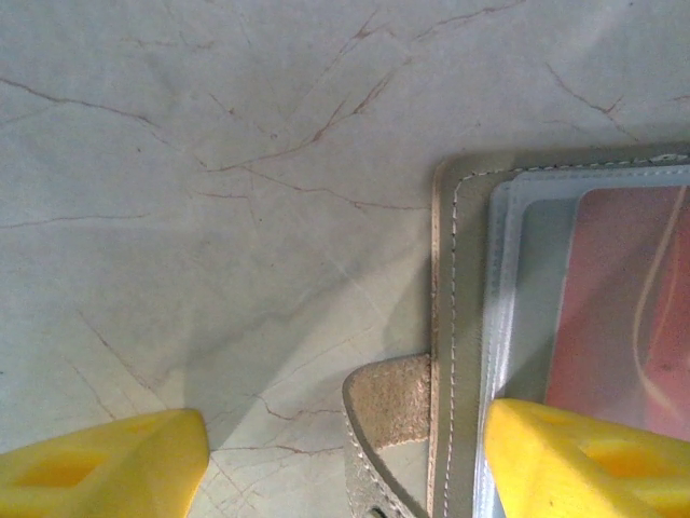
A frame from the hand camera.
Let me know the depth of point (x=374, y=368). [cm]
Estimated at 9.0 cm.
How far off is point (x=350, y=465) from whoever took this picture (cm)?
Looks like 8.7 cm.
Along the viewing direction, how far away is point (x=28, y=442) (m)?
0.086 m, roughly.
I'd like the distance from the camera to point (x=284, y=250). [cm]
Roughly 8.0 cm.
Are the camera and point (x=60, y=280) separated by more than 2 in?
Yep
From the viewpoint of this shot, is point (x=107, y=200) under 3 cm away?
Nope
